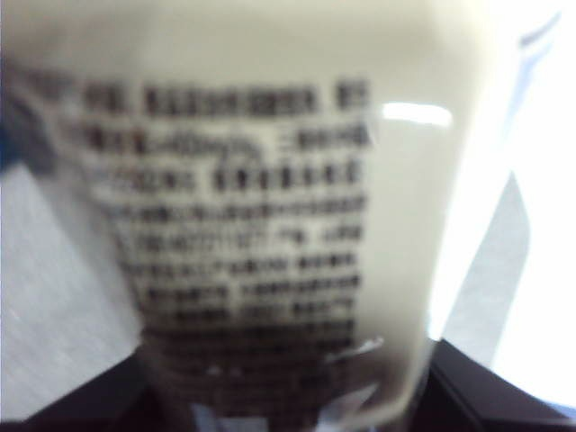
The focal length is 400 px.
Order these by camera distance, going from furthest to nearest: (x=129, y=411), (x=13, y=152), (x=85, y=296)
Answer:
(x=85, y=296), (x=13, y=152), (x=129, y=411)

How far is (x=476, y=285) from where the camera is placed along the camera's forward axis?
22.4 centimetres

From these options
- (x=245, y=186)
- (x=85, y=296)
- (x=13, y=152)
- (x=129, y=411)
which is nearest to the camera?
(x=245, y=186)

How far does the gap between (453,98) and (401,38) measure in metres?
0.02

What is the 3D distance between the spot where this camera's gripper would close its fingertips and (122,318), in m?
0.16

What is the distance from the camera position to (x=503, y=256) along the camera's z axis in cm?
23.6

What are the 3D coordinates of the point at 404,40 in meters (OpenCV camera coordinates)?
(0.018, -0.028, 0.065)

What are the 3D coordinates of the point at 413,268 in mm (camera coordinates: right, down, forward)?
(24, 11, 84)

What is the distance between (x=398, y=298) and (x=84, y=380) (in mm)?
226

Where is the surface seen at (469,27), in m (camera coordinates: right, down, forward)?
(0.038, -0.041, 0.089)

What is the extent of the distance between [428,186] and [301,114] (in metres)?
0.04

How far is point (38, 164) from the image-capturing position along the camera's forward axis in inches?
3.61

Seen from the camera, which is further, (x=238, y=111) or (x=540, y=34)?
(x=540, y=34)

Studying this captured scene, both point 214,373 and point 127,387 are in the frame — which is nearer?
point 214,373

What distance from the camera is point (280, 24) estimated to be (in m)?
0.05

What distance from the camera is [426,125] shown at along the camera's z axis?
0.230 feet

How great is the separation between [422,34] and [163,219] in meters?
0.05

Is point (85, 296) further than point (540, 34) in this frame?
Yes

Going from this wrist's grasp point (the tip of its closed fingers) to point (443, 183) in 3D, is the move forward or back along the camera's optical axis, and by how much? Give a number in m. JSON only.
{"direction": "back", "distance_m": 0.032}

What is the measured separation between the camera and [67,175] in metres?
0.07

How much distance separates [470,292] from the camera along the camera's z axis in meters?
0.22

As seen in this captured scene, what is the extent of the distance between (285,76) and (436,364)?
0.07m

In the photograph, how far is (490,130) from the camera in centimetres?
18.6

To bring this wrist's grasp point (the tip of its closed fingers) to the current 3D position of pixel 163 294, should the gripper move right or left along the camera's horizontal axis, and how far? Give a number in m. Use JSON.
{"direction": "left", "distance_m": 0.017}

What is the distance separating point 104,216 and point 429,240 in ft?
0.22

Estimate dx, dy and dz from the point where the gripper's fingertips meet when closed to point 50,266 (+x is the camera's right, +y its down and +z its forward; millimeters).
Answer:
(-129, -2, 90)

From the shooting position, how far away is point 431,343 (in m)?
0.09
